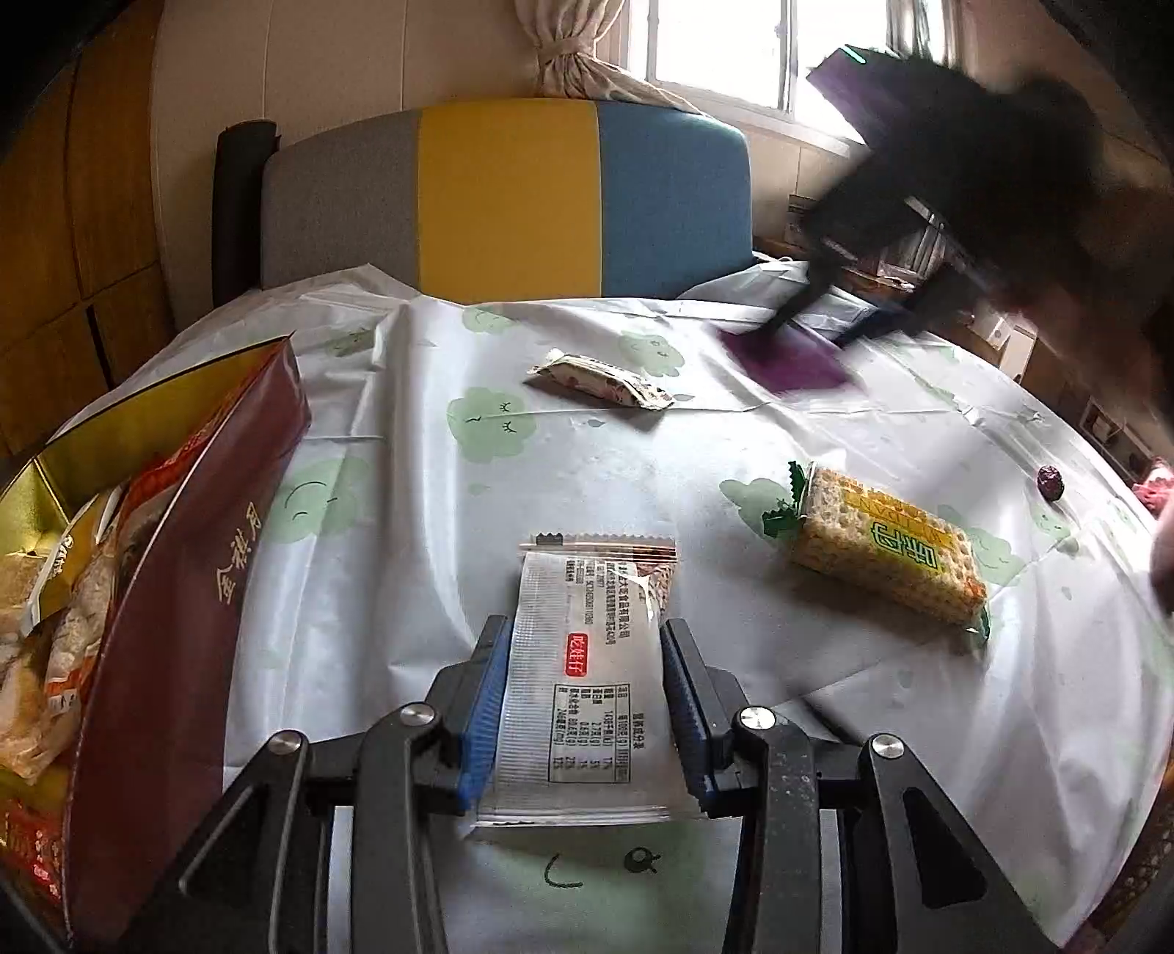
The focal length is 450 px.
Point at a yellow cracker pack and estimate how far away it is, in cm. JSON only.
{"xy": [888, 551], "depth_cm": 13.1}
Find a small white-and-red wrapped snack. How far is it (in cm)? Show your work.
Position in the image: (599, 379)
Edges: (543, 361), (672, 404)
Size in the image = √((672 - 543)² + (404 - 361)²) = 136 px
True size ≈ 7.6 cm
Depth = focal length × true size / size in the image = 450 × 7.6 / 136 = 25.1 cm
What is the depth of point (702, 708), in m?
0.08
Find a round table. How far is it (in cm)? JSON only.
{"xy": [514, 470], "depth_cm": 18.4}
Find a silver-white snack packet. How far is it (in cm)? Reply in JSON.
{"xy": [588, 580], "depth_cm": 12.3}
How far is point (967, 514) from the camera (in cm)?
18.3
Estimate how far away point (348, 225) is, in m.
0.68
